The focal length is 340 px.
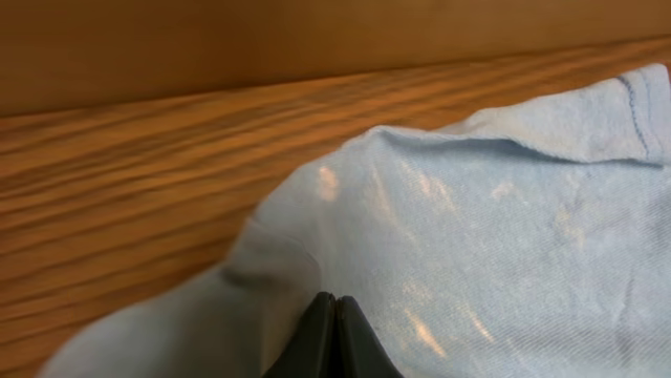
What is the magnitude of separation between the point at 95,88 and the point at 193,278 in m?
0.073

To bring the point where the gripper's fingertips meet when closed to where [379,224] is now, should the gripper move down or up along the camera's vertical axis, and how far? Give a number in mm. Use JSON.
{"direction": "up", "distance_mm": 22}

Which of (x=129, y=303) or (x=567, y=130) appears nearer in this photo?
(x=129, y=303)

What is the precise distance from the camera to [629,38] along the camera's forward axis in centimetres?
15.6

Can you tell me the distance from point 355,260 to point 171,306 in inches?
2.23

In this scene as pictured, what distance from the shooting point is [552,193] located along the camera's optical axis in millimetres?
125

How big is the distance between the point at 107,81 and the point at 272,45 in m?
0.056

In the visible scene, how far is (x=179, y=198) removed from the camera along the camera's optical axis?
11.1 centimetres

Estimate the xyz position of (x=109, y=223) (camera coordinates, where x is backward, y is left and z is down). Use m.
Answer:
(-0.106, 0.071, 0.010)

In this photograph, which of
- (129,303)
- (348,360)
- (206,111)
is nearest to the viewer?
(348,360)

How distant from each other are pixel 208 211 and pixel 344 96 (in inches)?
2.56

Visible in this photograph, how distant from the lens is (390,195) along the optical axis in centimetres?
11.8

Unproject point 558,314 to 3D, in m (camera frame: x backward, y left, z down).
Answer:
(-0.109, -0.072, 0.040)

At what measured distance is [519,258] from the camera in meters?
0.115

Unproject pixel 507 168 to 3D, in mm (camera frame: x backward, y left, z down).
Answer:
(-127, -64, -8)

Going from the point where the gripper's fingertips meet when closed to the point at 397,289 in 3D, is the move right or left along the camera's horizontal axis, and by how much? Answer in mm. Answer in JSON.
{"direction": "right", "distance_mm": 20}

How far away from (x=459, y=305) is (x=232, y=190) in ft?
0.270

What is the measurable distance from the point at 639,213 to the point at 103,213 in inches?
7.37

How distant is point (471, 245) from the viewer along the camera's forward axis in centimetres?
11.6

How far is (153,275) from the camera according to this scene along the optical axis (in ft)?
0.331

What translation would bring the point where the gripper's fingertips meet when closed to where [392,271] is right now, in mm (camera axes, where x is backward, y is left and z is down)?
(-14, -19, -8)

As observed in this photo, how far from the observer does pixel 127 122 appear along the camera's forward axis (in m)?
0.118

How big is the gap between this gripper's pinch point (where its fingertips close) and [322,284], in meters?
0.012

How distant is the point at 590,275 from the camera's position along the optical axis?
0.115m

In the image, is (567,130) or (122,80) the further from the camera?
(567,130)

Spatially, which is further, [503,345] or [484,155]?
[484,155]

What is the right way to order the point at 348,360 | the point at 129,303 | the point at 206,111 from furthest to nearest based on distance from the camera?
1. the point at 206,111
2. the point at 129,303
3. the point at 348,360
